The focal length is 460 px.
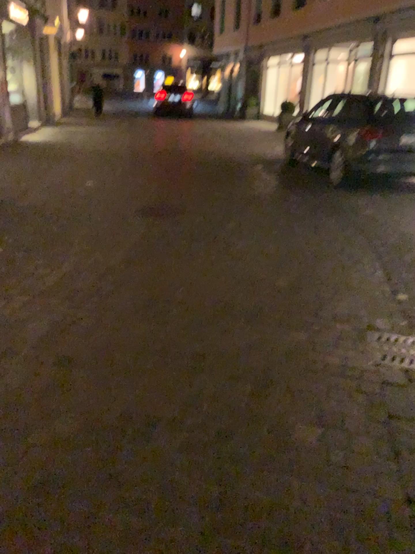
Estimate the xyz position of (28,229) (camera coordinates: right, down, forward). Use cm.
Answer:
(-181, -42, 468)

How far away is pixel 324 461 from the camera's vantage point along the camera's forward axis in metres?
1.83

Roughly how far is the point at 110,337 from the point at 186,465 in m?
1.10

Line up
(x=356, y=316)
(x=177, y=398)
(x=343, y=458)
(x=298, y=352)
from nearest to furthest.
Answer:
(x=343, y=458) < (x=177, y=398) < (x=298, y=352) < (x=356, y=316)

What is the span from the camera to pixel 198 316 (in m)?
2.98

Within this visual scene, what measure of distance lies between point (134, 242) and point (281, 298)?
168 cm

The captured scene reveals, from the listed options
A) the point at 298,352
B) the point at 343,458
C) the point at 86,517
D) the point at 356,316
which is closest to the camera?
the point at 86,517

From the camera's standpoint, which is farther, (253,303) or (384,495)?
(253,303)

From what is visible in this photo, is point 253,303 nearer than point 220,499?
No

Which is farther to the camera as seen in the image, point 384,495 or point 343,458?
point 343,458

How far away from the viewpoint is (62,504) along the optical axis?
1.57 m

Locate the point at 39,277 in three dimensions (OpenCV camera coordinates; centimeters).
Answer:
(-128, 5, 353)

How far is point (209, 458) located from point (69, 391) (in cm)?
77

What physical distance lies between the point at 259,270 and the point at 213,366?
59.4 inches

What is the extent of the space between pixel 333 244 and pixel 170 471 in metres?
3.37

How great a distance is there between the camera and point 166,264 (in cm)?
386

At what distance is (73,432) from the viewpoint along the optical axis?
190 cm

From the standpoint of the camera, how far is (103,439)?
1876 mm

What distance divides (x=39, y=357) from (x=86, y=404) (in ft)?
1.72

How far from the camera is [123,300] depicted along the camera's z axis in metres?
3.16

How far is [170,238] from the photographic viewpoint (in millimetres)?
4520

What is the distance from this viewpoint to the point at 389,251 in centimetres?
456

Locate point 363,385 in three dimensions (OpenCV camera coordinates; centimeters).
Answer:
(80, 58, 237)
